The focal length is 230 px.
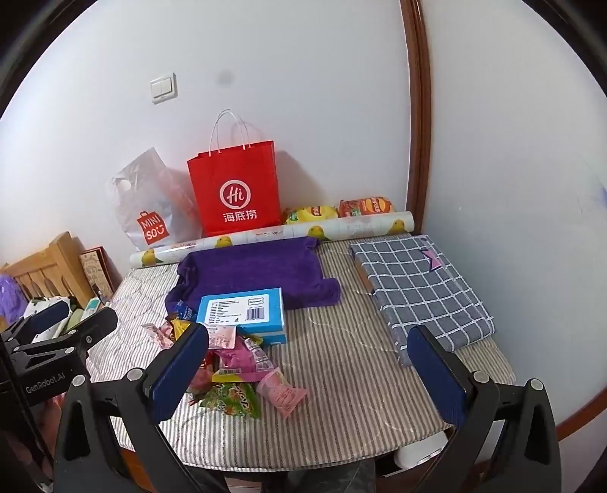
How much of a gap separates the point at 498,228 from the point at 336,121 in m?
0.55

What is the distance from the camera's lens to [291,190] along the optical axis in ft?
2.41

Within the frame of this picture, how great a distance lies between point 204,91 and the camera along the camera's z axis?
1.676 feet

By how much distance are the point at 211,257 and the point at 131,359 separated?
339 mm

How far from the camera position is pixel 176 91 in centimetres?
48.8

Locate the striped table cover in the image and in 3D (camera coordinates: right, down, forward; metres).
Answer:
(341, 364), at (0.055, 0.173, 0.350)

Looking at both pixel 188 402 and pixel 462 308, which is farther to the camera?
pixel 462 308

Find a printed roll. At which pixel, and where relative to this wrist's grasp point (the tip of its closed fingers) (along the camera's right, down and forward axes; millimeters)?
(273, 235), offset (-91, -95, 480)

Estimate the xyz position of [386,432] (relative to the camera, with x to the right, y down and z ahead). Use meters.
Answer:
(0.111, 0.246, 0.248)

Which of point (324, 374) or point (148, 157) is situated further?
point (148, 157)

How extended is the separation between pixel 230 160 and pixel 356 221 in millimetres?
375

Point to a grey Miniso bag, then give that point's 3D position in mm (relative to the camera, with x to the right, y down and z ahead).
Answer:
[148, 204], at (-435, -145, 517)

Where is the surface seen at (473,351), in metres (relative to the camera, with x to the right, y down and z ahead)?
(0.307, 0.173, 0.328)

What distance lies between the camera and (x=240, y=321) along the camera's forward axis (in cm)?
36.3

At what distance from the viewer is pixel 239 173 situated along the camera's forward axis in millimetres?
553

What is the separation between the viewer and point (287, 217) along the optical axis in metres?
0.68

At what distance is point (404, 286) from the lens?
452mm

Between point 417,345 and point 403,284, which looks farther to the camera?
point 403,284

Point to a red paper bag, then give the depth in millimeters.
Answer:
(235, 189), 577 millimeters

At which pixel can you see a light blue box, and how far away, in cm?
(242, 310), 38.1 cm

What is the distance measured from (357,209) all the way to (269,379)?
0.56 m

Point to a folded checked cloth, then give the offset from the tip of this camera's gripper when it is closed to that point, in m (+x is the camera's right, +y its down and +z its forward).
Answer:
(421, 288), offset (0.239, 0.027, 0.319)

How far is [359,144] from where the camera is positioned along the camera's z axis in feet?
2.21
